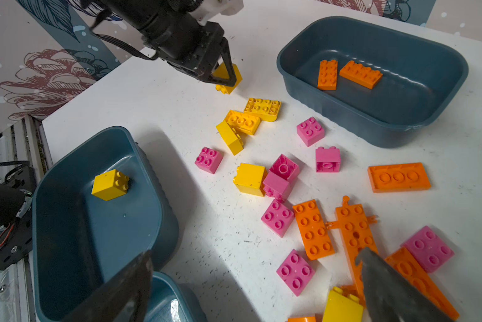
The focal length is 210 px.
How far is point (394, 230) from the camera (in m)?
0.252
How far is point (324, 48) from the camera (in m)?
0.426
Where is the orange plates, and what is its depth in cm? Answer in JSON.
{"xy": [313, 229], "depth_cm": 26.4}
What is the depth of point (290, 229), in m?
0.279
